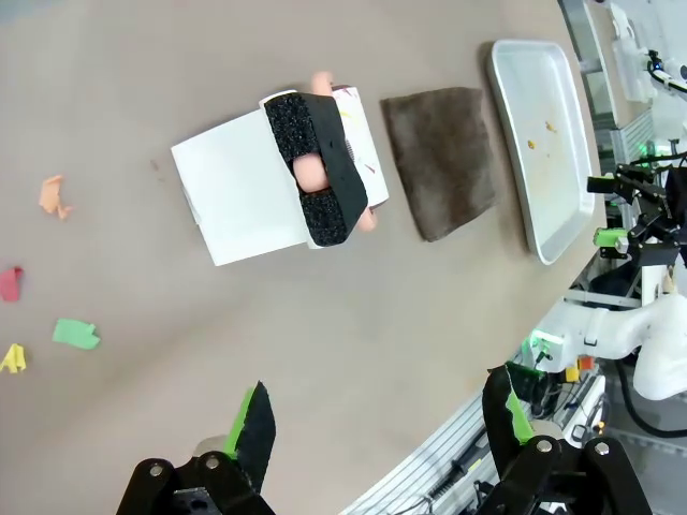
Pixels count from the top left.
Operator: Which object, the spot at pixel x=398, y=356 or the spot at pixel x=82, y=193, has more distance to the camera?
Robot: the spot at pixel x=398, y=356
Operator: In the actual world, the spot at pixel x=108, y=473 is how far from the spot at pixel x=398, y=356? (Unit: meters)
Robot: 0.329 metres
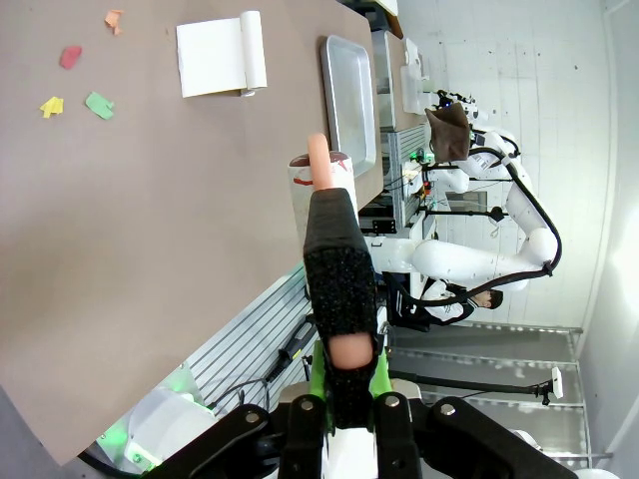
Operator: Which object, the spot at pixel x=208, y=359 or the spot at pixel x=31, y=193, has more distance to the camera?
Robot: the spot at pixel x=208, y=359
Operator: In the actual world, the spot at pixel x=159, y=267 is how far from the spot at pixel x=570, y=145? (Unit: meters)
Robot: 3.906 metres
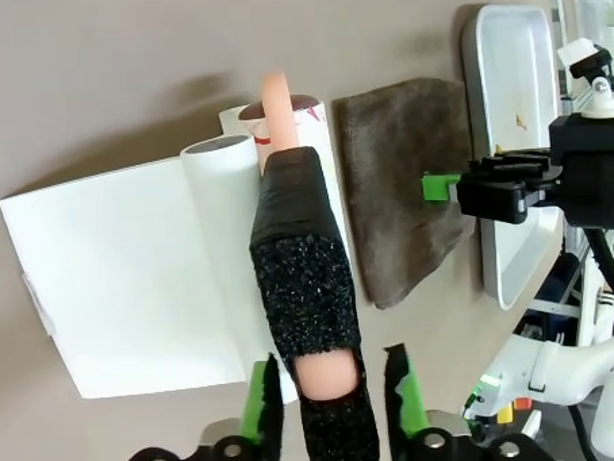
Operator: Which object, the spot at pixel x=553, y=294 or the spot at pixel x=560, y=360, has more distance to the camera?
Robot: the spot at pixel x=553, y=294
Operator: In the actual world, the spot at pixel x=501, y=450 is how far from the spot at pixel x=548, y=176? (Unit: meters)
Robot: 0.309 metres
